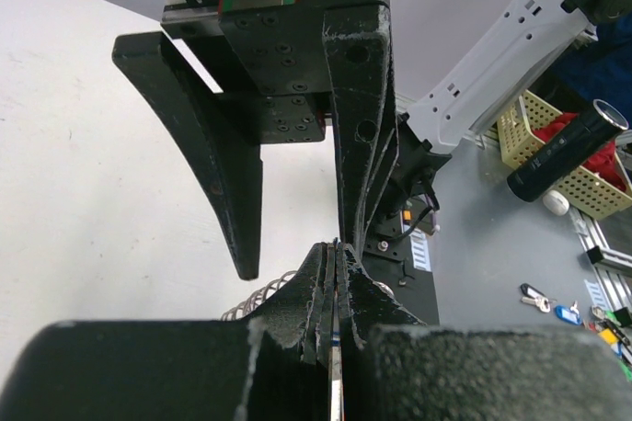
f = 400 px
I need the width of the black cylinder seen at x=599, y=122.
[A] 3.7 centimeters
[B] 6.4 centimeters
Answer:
B
